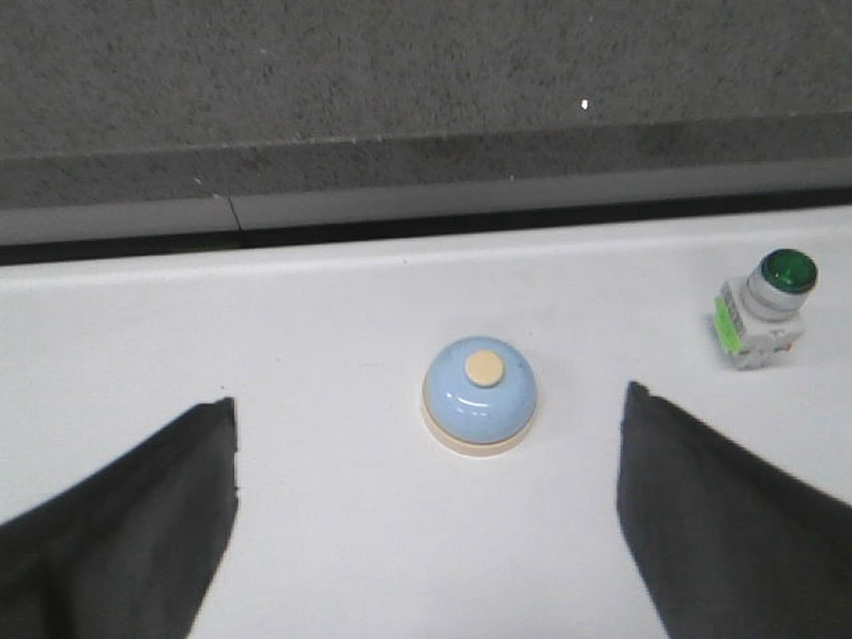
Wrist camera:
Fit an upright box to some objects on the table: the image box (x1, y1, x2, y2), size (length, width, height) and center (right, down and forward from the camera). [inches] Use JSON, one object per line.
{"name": "blue round button", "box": [423, 337, 536, 455], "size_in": [2.2, 2.1, 1.5], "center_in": [1.1, 1.6, 13.8]}

